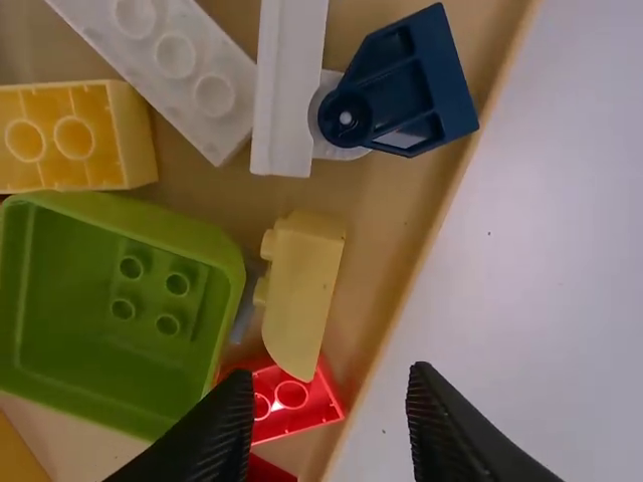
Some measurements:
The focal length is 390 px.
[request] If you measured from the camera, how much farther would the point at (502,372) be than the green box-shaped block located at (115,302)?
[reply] 2.4cm
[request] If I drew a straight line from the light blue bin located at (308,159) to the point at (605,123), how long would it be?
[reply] no light blue bin in this image
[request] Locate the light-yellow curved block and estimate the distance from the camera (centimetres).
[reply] (302,285), 11.7cm
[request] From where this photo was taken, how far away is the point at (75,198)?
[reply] 11.6cm
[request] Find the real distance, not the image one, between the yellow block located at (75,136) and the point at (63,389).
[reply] 8.0cm
